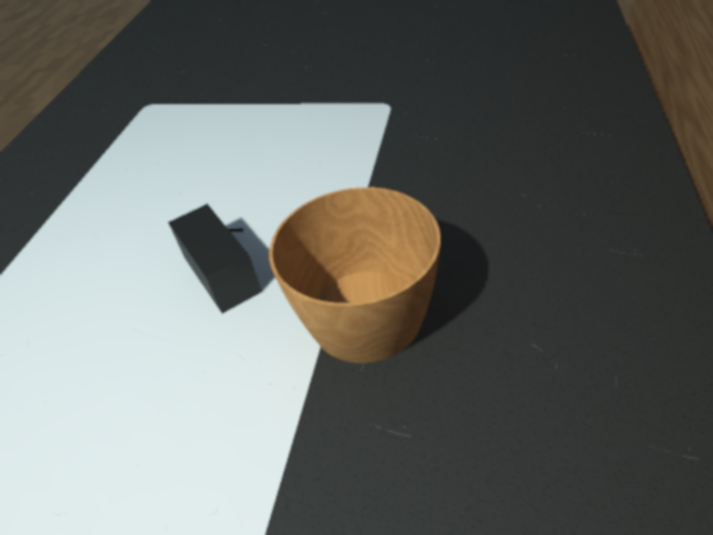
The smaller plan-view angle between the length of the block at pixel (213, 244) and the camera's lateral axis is 56°.
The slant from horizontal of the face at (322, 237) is 80°.
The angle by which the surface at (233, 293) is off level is 90°.
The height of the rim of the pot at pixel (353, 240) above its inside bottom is 3.2 inches.
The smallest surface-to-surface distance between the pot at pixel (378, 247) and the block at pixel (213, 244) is 1.7 inches.
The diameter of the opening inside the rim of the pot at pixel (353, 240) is 4.8 inches.
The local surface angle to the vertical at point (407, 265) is 13°.
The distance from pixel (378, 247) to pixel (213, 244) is 5.6 inches.
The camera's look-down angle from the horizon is 45°.
